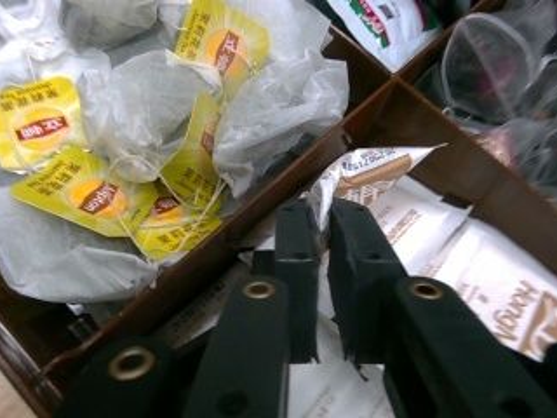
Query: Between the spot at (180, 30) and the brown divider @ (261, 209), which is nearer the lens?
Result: The brown divider @ (261, 209).
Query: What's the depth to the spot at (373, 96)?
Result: About 5 inches.
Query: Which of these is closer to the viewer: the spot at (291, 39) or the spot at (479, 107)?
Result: The spot at (291, 39).
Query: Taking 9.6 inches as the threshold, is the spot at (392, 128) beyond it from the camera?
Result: No.
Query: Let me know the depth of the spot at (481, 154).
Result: About 5 inches.
